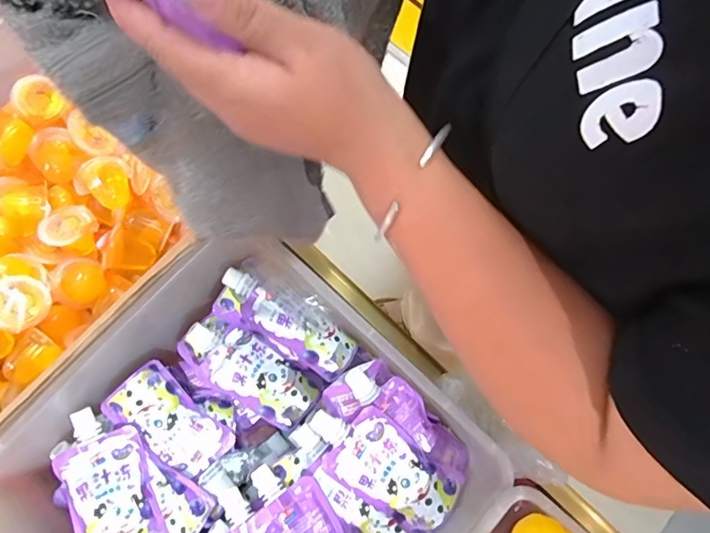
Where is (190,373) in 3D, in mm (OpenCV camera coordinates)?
(-153, 99, 440)

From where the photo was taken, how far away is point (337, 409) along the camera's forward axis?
398 mm

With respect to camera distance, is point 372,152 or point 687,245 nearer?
point 687,245

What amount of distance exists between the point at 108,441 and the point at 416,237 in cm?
32.9

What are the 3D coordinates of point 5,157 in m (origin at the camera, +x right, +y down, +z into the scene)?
(-0.325, -0.101, 0.439)

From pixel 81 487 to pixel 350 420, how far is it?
0.22 metres

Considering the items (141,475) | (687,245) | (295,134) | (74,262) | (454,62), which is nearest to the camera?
(687,245)

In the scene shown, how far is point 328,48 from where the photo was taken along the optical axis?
0.19 metres

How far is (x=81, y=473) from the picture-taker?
1.235 ft

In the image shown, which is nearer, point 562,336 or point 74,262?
point 562,336

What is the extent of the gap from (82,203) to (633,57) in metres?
0.47

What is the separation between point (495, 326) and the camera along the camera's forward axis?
0.22 m

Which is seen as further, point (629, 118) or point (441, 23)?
point (441, 23)

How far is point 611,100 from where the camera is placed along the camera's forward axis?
15.9 centimetres

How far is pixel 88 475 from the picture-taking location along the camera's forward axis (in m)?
0.38

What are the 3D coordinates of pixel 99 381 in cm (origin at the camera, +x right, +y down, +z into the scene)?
(-21.5, 9.7, 39.7)

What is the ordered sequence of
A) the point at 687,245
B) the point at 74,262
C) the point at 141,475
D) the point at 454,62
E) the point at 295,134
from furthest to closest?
the point at 74,262
the point at 141,475
the point at 454,62
the point at 295,134
the point at 687,245

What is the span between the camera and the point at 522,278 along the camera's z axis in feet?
0.70

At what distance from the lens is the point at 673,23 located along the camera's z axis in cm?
14.7

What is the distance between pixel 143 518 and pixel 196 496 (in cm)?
4.1

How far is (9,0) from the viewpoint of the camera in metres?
0.22

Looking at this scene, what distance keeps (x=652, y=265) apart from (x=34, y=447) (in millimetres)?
442

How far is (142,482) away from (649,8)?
44.1 cm
